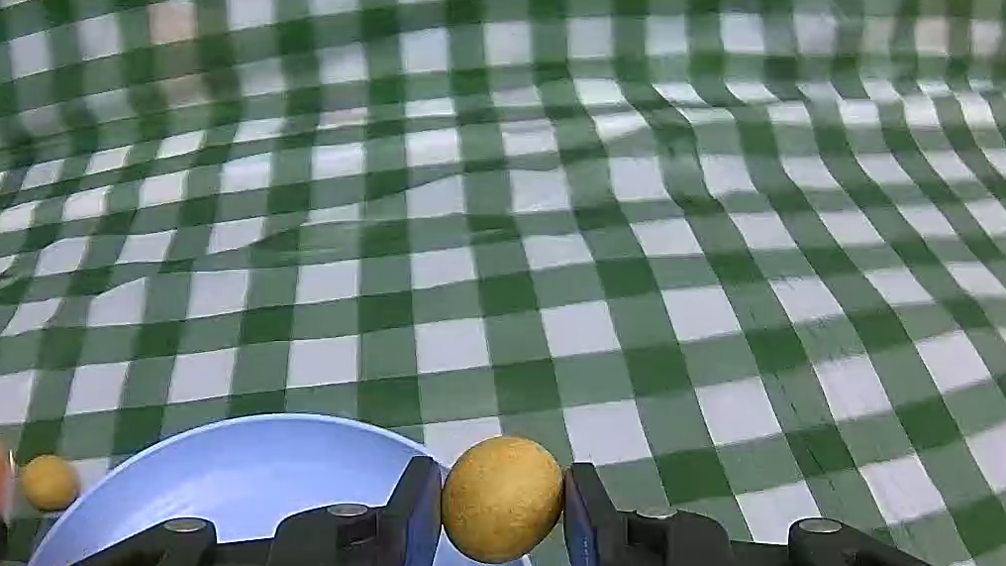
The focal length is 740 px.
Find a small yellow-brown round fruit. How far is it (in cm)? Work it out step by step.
Pixel: (503, 499)
Edges: (503, 435), (503, 563)
Apparent span = 563 - 435 = 128 px
Physical span ≈ 2.5 cm
Distance from the camera = focal length · physical span / apparent span = 740 · 2.5 / 128 = 14.5 cm
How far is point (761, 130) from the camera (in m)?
0.476
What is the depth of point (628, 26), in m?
0.538
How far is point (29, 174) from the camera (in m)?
0.502
